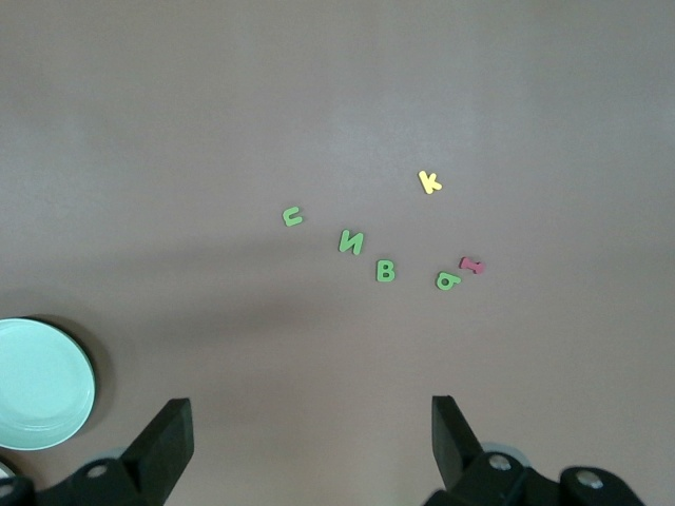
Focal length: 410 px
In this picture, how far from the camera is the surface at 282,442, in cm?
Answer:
roughly 63.0 cm
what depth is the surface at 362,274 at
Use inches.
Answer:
roughly 23.4 in
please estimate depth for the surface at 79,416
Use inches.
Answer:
roughly 23.5 in
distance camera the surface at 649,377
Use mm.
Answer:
roughly 631 mm
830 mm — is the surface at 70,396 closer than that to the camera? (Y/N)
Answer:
Y
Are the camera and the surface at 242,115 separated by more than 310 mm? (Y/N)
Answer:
Y
